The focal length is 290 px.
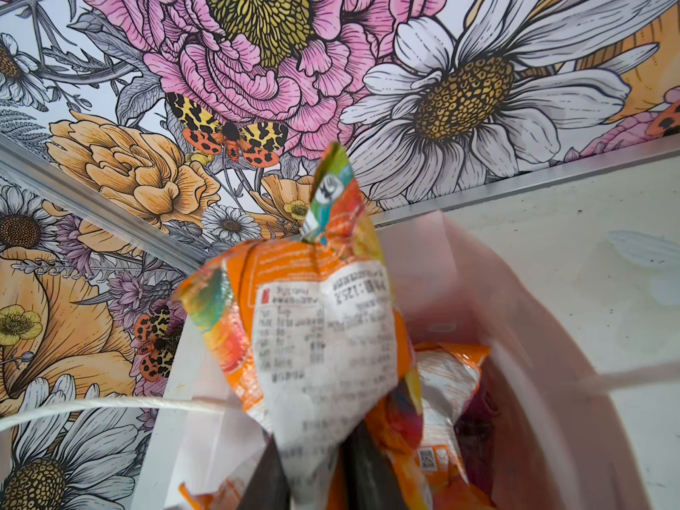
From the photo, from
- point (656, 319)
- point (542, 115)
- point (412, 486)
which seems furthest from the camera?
point (542, 115)

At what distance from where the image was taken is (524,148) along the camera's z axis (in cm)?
38.9

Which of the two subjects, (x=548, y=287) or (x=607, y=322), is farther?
(x=548, y=287)

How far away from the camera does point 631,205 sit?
33.5cm

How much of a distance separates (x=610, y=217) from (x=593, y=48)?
0.160m

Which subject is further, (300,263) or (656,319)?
(656,319)

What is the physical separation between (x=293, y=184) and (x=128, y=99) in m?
0.239

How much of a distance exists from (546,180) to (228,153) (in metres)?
0.440

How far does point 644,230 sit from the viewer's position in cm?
31.9

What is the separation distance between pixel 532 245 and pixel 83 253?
0.732 metres

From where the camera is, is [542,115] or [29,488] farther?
[29,488]

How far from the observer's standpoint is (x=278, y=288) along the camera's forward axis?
3.25 inches

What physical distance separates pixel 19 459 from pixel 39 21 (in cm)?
55.9

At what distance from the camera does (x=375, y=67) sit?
0.314 meters

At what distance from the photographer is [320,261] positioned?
0.087 metres

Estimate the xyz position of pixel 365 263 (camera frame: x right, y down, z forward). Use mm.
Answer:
(7, 3, 82)

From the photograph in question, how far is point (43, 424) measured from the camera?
41.6 centimetres

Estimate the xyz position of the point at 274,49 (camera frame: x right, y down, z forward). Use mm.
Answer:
(-70, -200, 305)

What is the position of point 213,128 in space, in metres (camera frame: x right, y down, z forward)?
(-0.176, -0.162, 0.389)

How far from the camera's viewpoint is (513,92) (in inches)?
13.04

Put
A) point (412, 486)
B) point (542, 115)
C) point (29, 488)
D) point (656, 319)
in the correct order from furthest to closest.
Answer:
point (29, 488)
point (542, 115)
point (656, 319)
point (412, 486)

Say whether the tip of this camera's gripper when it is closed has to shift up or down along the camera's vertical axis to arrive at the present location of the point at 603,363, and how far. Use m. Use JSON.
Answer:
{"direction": "down", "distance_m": 0.041}

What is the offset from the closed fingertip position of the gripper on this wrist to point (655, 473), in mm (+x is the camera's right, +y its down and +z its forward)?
(260, 108, 148)

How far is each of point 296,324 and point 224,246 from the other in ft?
2.107

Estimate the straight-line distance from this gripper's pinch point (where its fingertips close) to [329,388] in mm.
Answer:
29

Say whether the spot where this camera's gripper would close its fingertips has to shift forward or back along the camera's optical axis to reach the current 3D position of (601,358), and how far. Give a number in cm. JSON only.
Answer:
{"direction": "forward", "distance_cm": 19.5}

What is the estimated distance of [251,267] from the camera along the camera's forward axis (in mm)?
86
